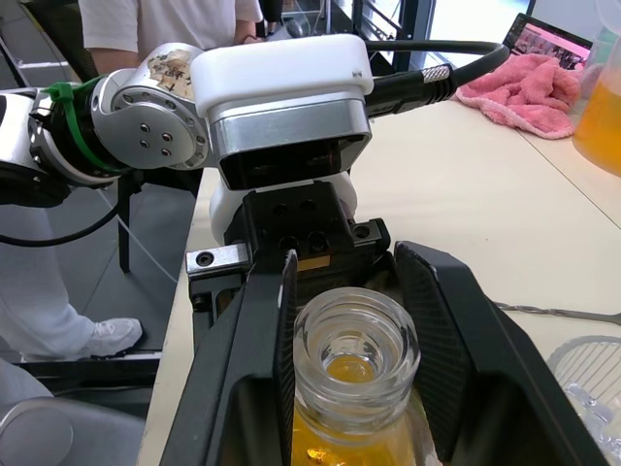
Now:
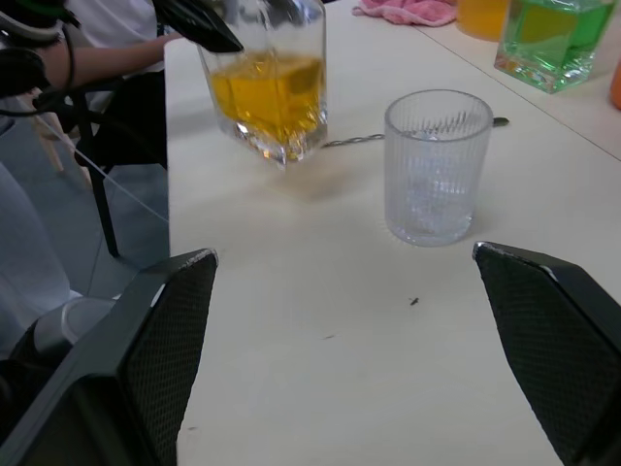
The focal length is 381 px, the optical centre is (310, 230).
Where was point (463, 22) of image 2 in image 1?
[585, 143]
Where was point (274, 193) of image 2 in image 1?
hidden
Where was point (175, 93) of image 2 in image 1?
hidden
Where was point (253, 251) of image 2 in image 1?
out of view
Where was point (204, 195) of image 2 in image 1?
hidden
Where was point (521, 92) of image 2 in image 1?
out of view
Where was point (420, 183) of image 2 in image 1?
out of view
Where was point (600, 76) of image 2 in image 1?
out of view
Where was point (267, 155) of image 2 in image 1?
hidden
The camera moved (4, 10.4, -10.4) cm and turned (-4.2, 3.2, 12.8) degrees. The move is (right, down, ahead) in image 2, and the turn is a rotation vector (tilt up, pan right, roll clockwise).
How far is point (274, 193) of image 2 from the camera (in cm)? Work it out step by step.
Same point in image 1: hidden, so can't triangulate
Depth ≈ 35.7 cm
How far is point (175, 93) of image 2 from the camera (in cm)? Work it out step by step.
Same point in image 1: hidden, so can't triangulate
Depth ≈ 53.2 cm
